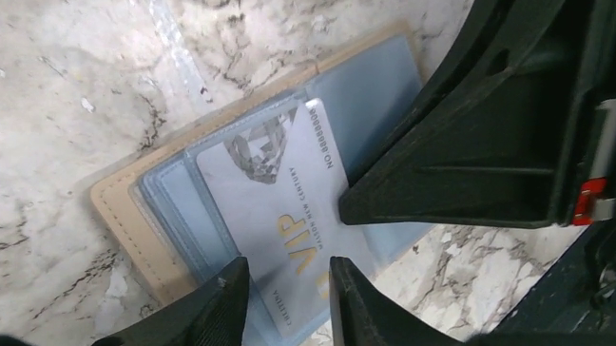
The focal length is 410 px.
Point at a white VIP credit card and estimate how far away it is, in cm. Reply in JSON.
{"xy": [273, 171], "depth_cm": 15.6}
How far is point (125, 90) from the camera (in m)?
0.139
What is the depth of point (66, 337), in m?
0.138
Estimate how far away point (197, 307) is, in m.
0.094
